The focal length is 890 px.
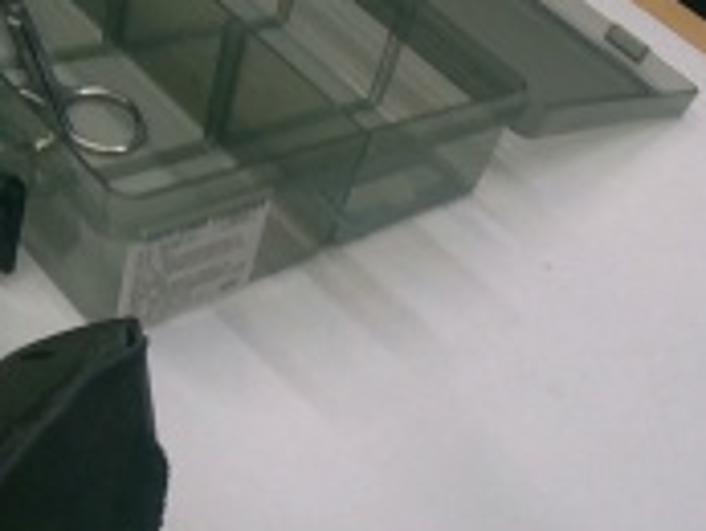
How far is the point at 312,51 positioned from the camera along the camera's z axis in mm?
307

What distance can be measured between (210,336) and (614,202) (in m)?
0.154

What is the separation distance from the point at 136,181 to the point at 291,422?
0.080 meters

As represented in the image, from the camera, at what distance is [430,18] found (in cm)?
27.0

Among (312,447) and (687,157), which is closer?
(312,447)

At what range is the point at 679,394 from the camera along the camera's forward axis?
0.774 feet

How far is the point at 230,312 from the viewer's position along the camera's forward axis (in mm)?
215

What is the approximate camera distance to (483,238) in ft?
0.861

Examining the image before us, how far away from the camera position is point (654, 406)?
0.230 metres

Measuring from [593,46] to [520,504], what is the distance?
0.238m

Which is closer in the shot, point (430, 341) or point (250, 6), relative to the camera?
point (430, 341)

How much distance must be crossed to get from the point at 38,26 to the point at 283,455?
0.157m

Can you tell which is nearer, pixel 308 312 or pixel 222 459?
pixel 222 459

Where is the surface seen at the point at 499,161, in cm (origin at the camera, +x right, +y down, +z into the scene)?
(5.0, -3.5, 29.6)

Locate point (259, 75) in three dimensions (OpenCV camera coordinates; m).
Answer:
(-0.022, -0.048, 0.232)

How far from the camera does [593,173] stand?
1.008 feet

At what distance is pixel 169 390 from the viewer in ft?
0.641
